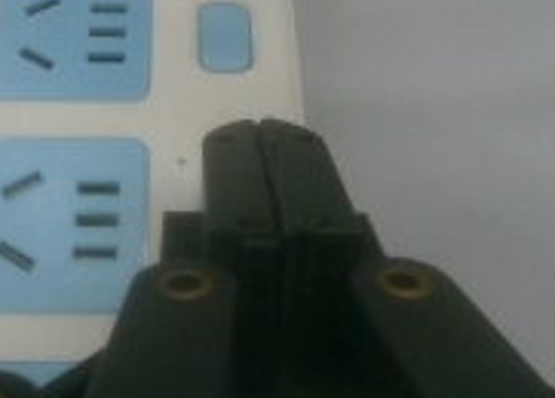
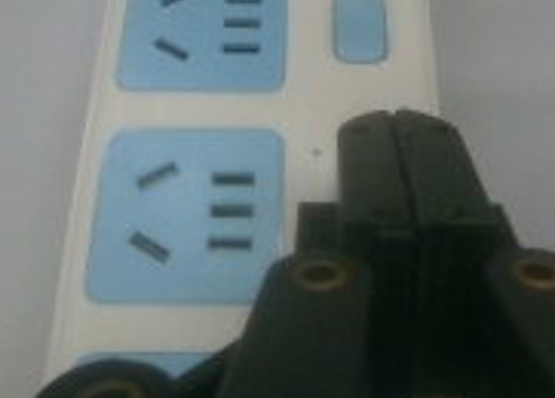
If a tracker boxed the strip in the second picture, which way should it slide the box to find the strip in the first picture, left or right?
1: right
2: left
2
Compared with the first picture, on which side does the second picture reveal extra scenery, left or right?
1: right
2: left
2
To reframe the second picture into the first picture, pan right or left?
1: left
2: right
2
